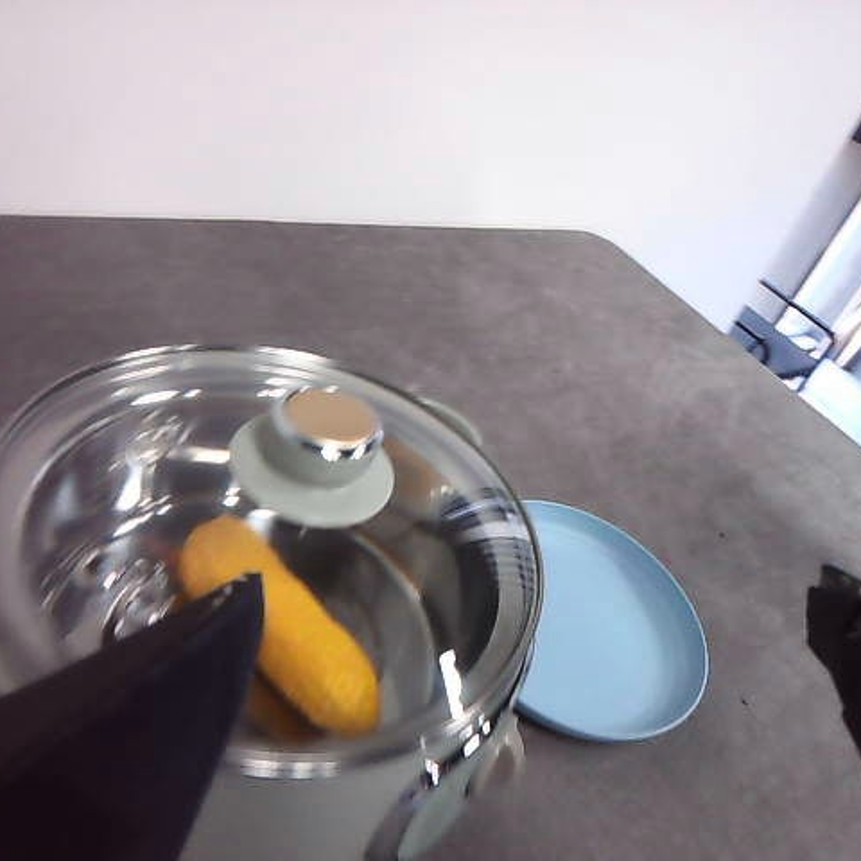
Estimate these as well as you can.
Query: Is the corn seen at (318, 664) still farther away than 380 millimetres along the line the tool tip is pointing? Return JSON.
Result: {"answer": false}
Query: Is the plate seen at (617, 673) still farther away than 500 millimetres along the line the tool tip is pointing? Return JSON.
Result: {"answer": false}
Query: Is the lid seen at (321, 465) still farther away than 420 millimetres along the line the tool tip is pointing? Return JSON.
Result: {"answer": false}
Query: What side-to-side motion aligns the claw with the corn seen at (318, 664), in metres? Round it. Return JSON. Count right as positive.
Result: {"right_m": -0.10}
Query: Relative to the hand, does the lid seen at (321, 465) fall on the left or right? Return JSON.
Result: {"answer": "left"}
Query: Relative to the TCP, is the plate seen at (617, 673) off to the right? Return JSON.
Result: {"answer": true}
